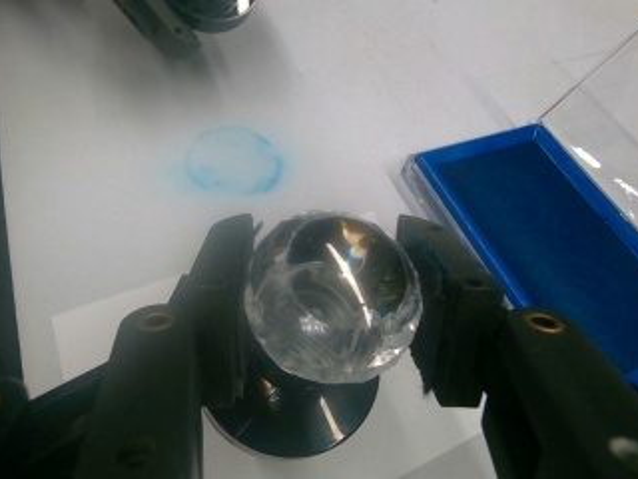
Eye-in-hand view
Q: which one closer to camera, point [479, 234] or point [220, 442]?
A: point [220, 442]
Q: Tell me the distance from the viewpoint to point [212, 362].
A: 7.7 cm
Q: Say which is nearer to the lens: point [200, 206] or point [176, 346].
A: point [176, 346]
Q: Distance of point [8, 170] relative to point [176, 346]?
A: 18.3 cm
Q: I need the actual distance from point [200, 206] to point [212, 362], not the on-screen one.
A: 13.3 cm
Q: Measure point [220, 442] to point [479, 234], straight line.
A: 14.0 cm
Q: How far is point [433, 170] from where the picture was taken?
A: 21.6 cm
